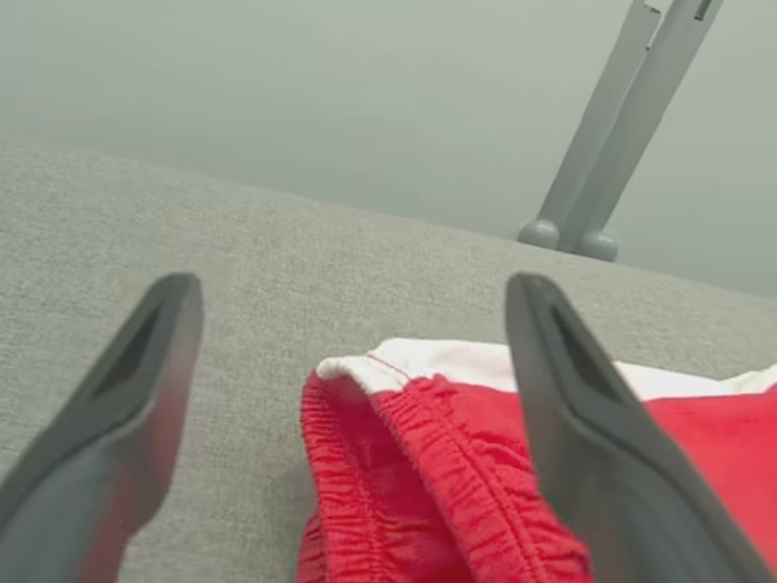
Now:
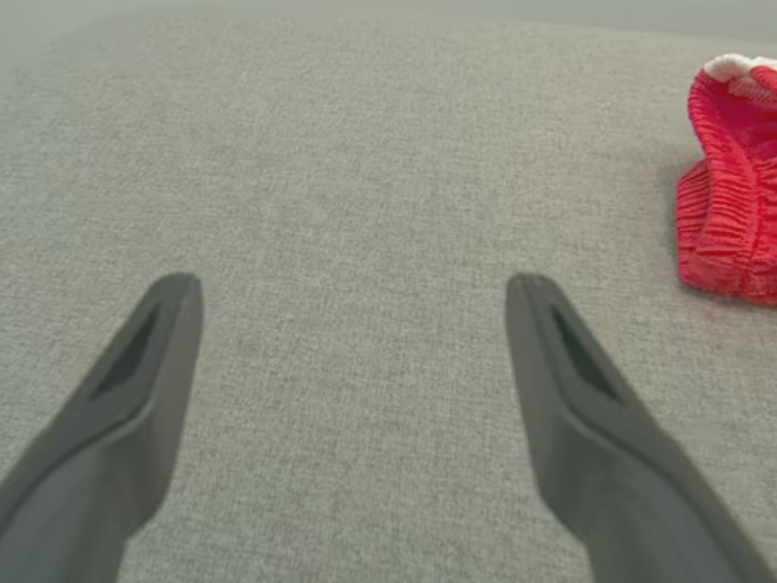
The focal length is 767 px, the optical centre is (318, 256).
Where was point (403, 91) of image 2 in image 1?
[45, 307]
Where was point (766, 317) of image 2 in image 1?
out of view
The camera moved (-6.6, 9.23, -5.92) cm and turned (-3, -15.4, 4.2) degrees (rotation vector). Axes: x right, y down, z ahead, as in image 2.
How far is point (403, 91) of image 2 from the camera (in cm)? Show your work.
Same point in image 1: (45, 307)
Lens distortion: small
With the camera's turn undone = (45, 307) rotated by (3, 15.4, -4.2) degrees = (265, 276)
Disparity in y = 276 - 91 = 185 px
Pixels from centre = 276 - 256 = 20 px
Depth = (focal length · move down - pixels from centre · move ahead) / disparity = (767 · 9.23 - 20 · (-5.92)) / 185 = (7079.41 - (-118.4)) / 185 = 7197.81 / 185 = 38.9 cm
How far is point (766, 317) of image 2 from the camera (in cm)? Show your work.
Same point in image 1: out of view, so can't triangulate
Depth ≈ 25.7 cm
